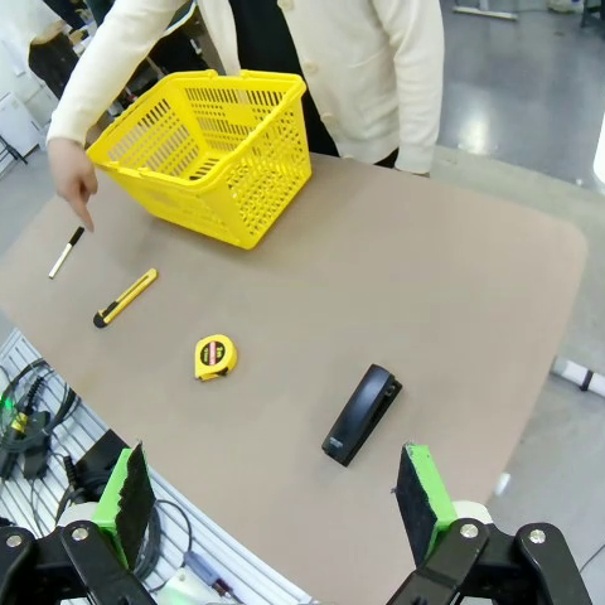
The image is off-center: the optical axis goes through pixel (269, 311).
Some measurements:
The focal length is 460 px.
xyz of the black stapler relative to the camera, in centimetres, axes x right, y up, z forward.
Answer:
(12.1, -8.1, 48.9)
position of the yellow tape measure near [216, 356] wrt camera, x right, y up, z forward, units centimetres?
Answer:
(-7.3, -5.8, 63.0)
